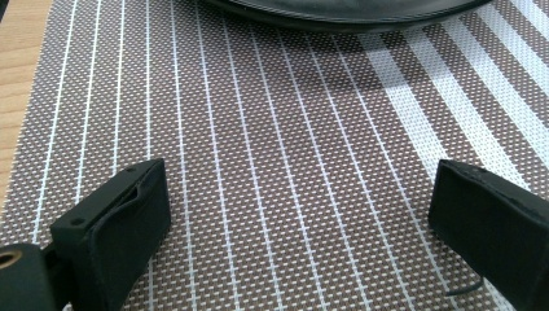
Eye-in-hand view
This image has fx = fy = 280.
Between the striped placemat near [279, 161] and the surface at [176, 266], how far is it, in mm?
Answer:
about 50 mm
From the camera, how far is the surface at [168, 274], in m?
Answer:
about 0.089 m
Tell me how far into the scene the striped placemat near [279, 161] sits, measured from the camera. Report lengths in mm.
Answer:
about 107 mm
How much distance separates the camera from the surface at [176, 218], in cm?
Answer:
about 9.7 cm
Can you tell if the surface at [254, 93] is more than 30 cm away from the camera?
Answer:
no
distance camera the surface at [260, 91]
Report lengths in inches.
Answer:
about 4.8 in
